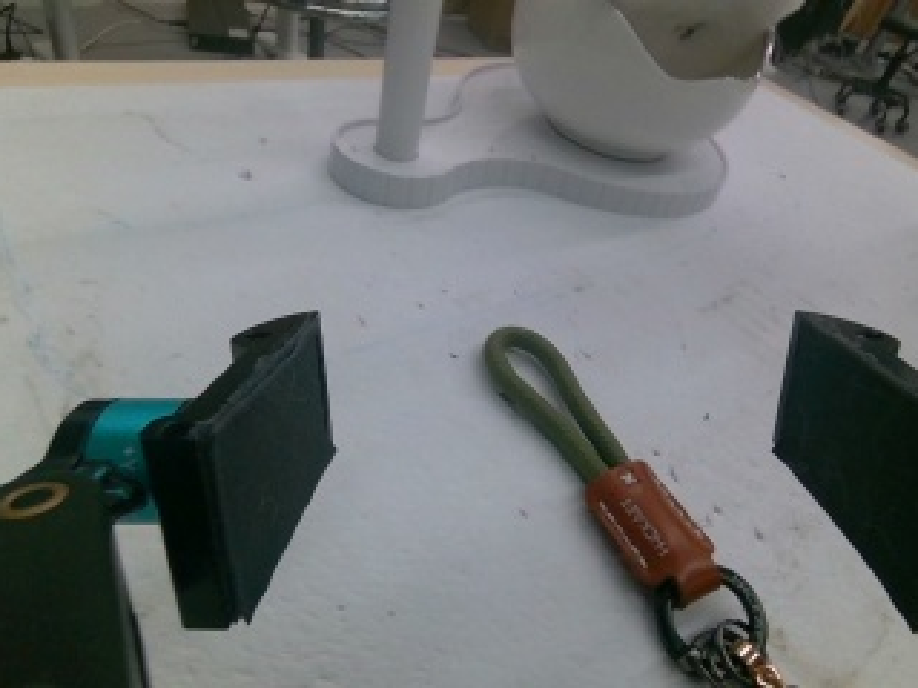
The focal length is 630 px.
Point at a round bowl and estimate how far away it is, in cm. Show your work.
Pixel: (635, 113)
Edges: (517, 61), (745, 105)
Span in pixels = √((745 - 517)² + (105 - 61)²) = 232 px
True span ≈ 11.9 cm
Depth = focal length · true span / span in pixels = 630 · 11.9 / 232 = 32.3 cm
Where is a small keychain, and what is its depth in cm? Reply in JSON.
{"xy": [666, 548], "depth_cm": 16.1}
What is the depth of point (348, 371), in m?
0.20
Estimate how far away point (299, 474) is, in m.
0.09
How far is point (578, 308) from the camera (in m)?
0.25
